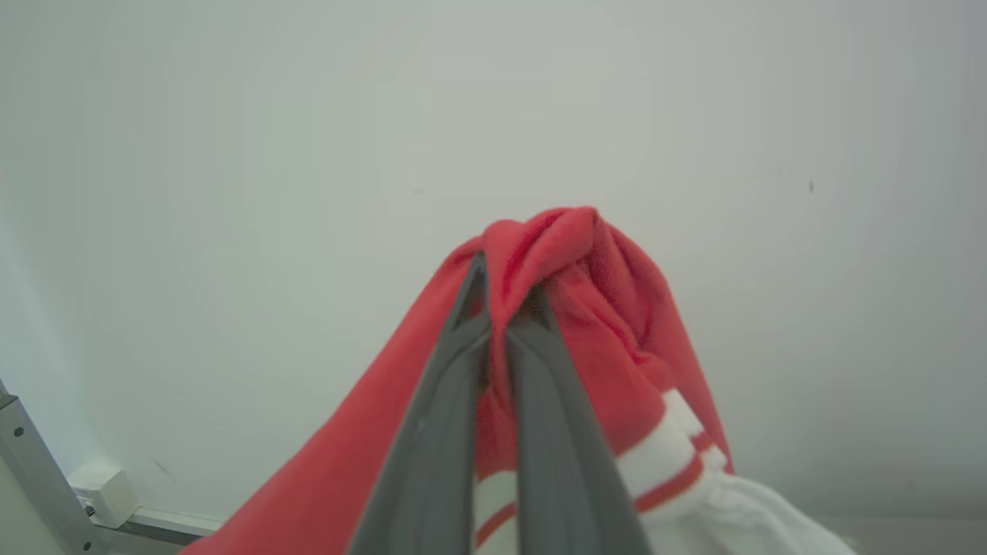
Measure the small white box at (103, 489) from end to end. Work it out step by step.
Actual size: about 11.8 cm
Endpoints: (86, 462), (124, 521)
Size in the image = sqrt((124 - 86)^2 + (521 - 462)^2) = 70 px
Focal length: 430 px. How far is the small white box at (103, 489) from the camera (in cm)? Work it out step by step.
Depth = focal length * actual size / size in the image = 430 * 11.8 / 70 = 72.5 cm
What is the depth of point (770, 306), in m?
0.425
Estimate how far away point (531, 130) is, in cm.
42.5
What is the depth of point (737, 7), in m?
0.363
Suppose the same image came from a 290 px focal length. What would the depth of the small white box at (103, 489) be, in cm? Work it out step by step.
Depth = focal length * actual size / size in the image = 290 * 11.8 / 70 = 48.9 cm
